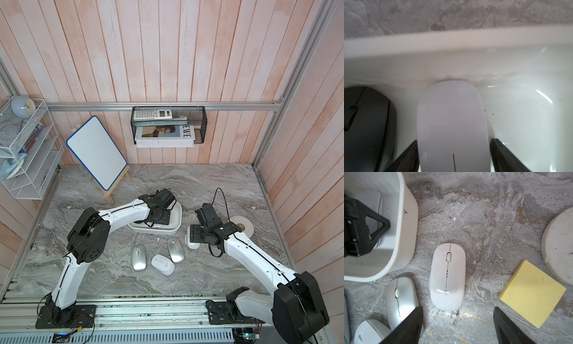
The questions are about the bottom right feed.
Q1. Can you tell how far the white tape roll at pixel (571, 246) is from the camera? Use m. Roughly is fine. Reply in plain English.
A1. The white tape roll at pixel (571, 246) appears at a camera distance of 0.16 metres.

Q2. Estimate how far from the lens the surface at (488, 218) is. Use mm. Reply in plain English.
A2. The camera is separated from the surface at (488, 218) by 179 millimetres.

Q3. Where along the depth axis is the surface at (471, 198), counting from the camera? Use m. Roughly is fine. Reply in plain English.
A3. Relative to the camera, the surface at (471, 198) sits at a depth of 0.18 metres.

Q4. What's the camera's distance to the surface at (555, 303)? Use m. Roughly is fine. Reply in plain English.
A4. The distance from the camera to the surface at (555, 303) is 0.16 metres.

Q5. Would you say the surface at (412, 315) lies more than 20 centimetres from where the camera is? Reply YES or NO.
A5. NO.

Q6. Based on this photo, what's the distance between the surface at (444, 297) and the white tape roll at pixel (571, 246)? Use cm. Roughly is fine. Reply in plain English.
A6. Straight-line distance, the surface at (444, 297) to the white tape roll at pixel (571, 246): 22 centimetres.

